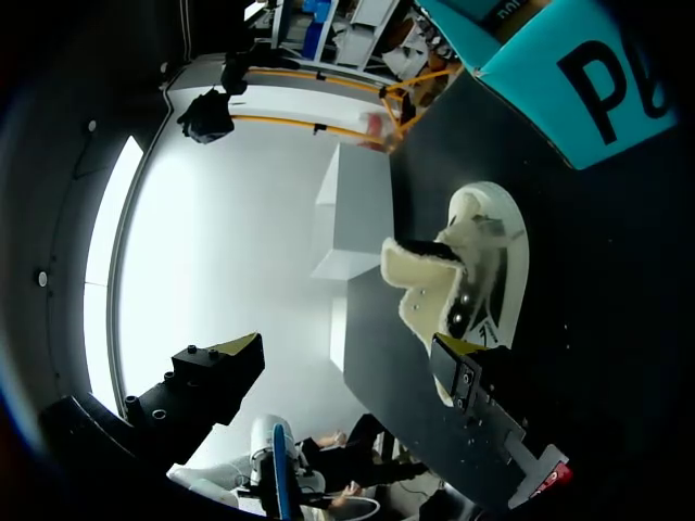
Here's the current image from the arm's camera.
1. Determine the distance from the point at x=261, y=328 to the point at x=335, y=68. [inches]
About 93.6 in
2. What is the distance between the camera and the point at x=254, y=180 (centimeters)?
About 169.7 cm
